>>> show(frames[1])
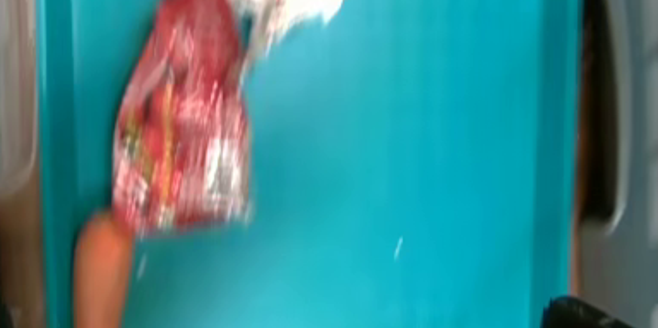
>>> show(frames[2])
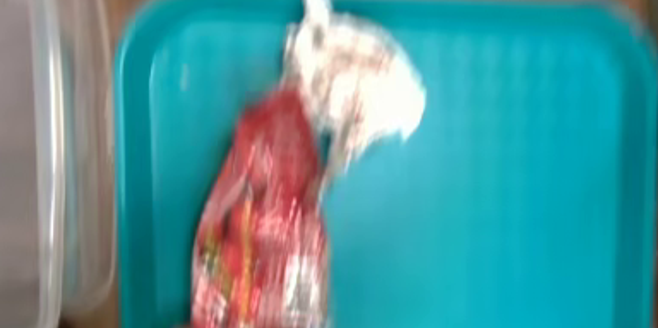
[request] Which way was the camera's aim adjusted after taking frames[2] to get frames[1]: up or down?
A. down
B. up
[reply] A.
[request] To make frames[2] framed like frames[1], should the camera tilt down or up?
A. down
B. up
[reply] A.
